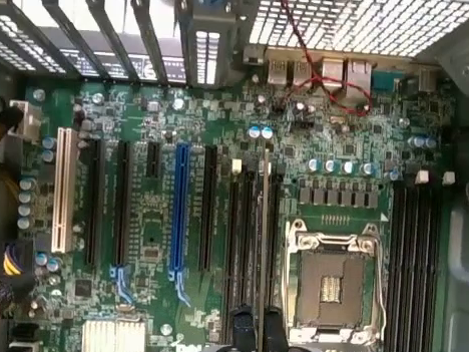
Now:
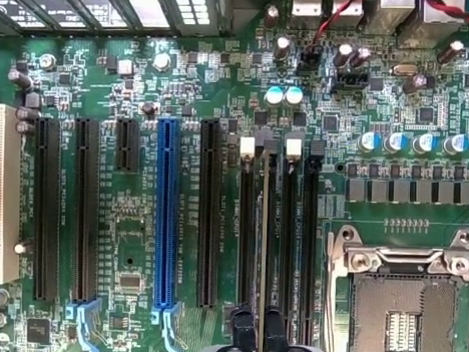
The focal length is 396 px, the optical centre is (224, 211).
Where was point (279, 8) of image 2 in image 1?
[258, 75]
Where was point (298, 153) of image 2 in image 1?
[268, 171]
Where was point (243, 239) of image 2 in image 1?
[230, 226]
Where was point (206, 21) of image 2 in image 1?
[213, 80]
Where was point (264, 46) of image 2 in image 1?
[247, 98]
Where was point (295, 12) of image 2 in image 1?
[269, 80]
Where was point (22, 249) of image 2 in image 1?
[79, 229]
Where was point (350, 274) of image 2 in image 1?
[299, 250]
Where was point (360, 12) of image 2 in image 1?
[310, 84]
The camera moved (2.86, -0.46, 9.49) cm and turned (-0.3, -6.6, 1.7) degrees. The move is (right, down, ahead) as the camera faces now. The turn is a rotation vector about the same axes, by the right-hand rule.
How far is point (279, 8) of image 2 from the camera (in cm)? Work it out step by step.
Same point in image 1: (258, 75)
Lens distortion: small
With the camera's turn undone = (258, 75) rotated by (0.3, 6.6, -1.7) degrees = (301, 69)
Shift in y = 69 - 8 = 61 px
Pixels from centre = 69 - 211 = -142 px
Depth = (focal length · move down - pixels from centre · move ahead) / shift = (396 · (-0.46) - (-142) · 9.49) / 61 = (-182.16 - (-1347.58)) / 61 = 1165.42 / 61 = 19.1 cm
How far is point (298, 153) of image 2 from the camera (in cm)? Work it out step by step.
Same point in image 1: (268, 171)
Lens distortion: small
With the camera's turn undone = (268, 171) rotated by (0.3, 6.6, -1.7) degrees = (314, 166)
Shift in x = 314 - 298 = 16 px
Pixels from centre = 314 - 224 = 90 px
Depth = (focal length · move right - pixels from centre · move ahead) / shift = (396 · 2.86 - 90 · 9.49) / 16 = (1132.56 - 854.1) / 16 = 278.46 / 16 = 17.4 cm
